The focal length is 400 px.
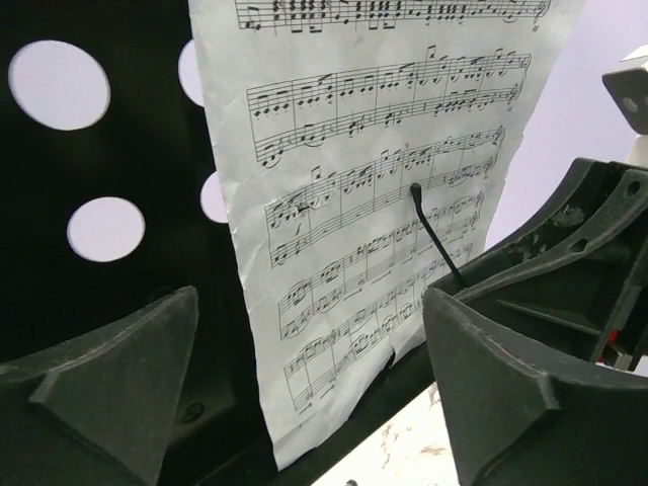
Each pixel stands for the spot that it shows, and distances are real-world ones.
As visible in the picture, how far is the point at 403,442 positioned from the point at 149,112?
0.72m

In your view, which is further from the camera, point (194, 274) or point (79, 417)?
point (194, 274)

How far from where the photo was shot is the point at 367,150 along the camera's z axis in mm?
189

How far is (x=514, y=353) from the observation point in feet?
0.28

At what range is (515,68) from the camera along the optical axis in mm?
227

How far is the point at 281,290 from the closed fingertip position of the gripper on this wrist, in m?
0.03

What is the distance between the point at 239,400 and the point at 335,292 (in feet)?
0.23

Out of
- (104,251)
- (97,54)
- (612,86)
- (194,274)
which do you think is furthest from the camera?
(612,86)

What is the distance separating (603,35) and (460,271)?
1.544ft

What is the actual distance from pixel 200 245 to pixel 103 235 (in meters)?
0.03

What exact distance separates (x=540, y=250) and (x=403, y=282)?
81mm

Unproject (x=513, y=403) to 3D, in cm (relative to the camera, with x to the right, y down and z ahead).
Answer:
(3.7, 3.1, 7.7)

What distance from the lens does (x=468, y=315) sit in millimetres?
112

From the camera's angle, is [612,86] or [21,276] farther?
[612,86]

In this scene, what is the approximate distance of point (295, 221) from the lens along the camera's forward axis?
0.551 feet

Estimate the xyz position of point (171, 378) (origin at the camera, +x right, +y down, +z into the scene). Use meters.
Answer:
(-0.049, 0.041, 0.124)

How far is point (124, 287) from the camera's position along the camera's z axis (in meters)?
0.13

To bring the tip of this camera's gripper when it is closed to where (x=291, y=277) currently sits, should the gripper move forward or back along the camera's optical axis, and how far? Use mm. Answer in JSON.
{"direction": "forward", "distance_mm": 27}

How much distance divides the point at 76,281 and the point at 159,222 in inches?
1.21

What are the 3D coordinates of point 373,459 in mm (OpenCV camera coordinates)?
(78, 359, 670)

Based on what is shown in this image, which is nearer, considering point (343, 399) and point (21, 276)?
point (21, 276)

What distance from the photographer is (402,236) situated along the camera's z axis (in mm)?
239

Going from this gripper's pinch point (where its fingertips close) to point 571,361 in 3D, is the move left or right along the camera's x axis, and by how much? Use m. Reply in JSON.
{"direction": "right", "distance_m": 0.057}

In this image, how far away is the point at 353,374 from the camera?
237mm

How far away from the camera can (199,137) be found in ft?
0.43

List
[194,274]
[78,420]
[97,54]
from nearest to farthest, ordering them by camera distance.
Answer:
1. [78,420]
2. [97,54]
3. [194,274]

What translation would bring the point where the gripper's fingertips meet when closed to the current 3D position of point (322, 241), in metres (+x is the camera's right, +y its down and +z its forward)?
(0.004, -0.022, 0.035)
